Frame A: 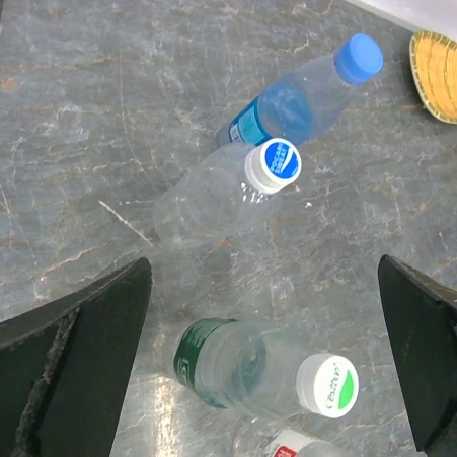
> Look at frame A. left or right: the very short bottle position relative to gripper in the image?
Right.
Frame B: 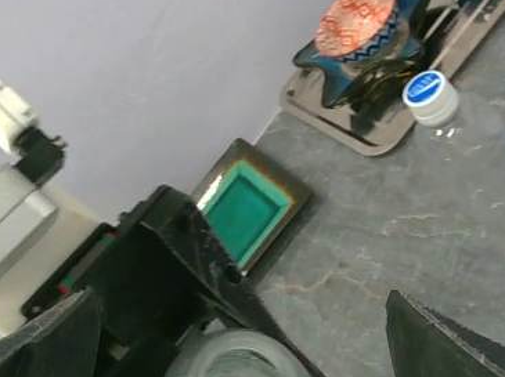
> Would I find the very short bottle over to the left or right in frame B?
Right.
